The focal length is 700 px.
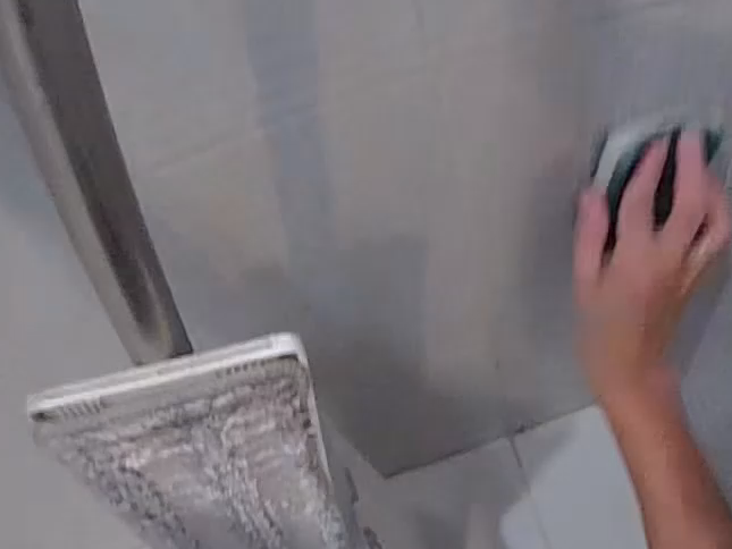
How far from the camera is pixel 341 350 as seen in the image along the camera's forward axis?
19.19 inches

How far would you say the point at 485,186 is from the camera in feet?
1.25

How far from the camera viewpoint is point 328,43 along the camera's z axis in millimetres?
272

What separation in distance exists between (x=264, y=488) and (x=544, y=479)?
54.7cm

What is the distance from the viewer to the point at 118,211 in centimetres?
17.8

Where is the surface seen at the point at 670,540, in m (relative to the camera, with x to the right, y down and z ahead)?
(0.174, 0.154, 0.354)

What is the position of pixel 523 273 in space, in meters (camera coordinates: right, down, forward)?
(0.111, -0.001, 0.487)

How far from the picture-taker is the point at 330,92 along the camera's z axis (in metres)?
0.29

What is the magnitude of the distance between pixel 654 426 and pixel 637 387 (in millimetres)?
26

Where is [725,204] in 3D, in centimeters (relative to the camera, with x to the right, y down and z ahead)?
(21.1, -4.3, 37.0)

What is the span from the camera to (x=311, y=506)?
312 millimetres

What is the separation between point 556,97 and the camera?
329 mm

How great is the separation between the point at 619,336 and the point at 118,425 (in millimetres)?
284

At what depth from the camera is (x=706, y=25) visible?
0.996 feet

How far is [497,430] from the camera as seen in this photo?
2.540ft
